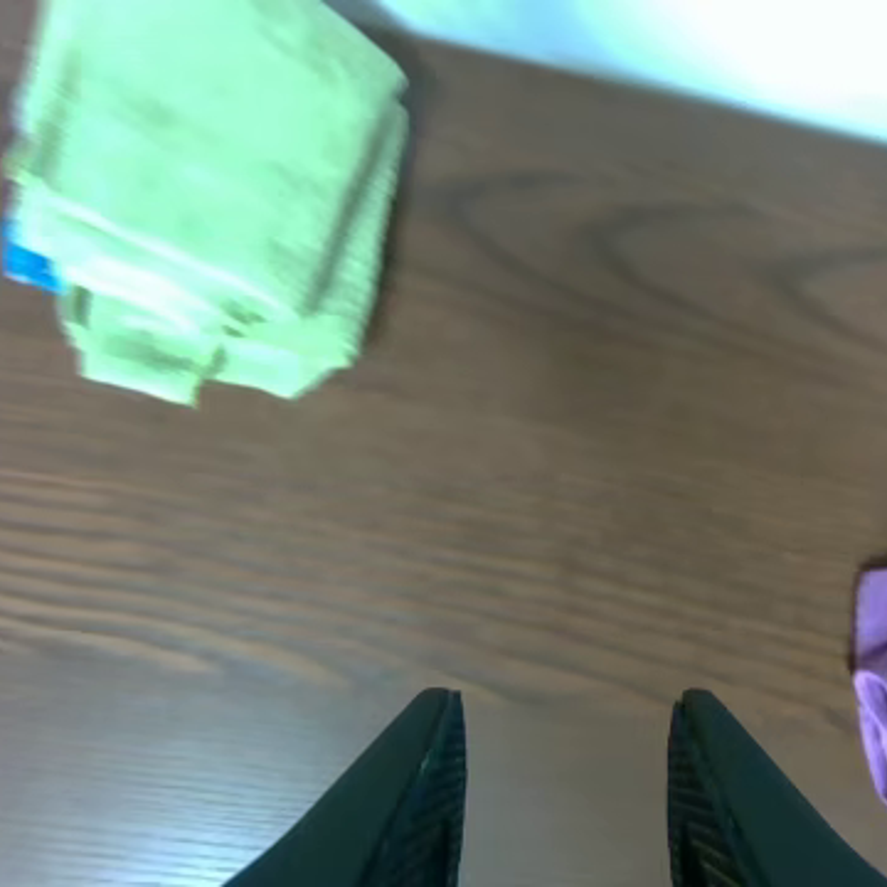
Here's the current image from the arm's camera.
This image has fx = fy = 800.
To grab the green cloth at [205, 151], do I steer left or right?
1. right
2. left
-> 2. left
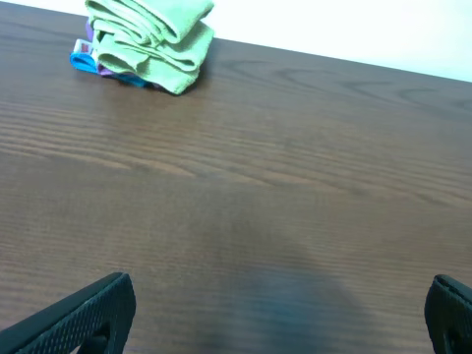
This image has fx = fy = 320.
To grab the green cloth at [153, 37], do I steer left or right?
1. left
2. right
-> 1. left
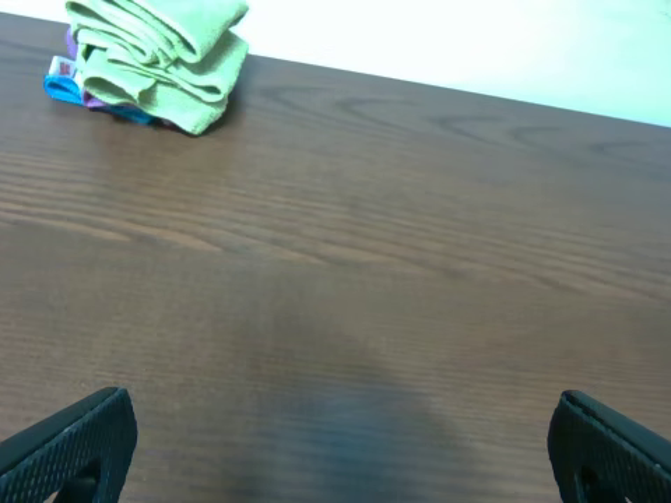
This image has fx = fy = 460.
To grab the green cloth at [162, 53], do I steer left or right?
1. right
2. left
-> 2. left
